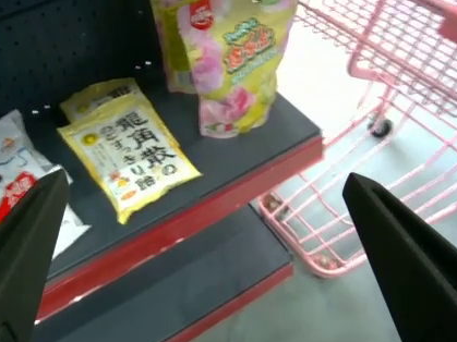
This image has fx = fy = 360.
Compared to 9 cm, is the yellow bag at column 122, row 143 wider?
yep
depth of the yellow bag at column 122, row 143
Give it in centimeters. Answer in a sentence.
The camera is 52.3 cm from the yellow bag at column 122, row 143.
